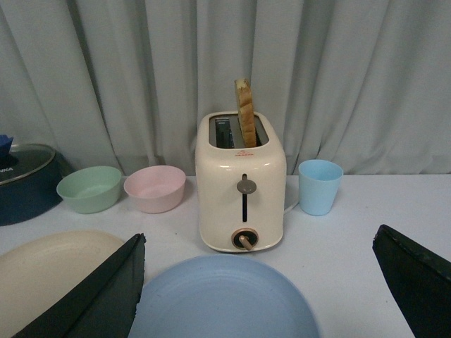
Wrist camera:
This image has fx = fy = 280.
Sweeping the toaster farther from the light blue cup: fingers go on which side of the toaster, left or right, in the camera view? right
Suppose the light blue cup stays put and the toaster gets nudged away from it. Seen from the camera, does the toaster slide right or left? left
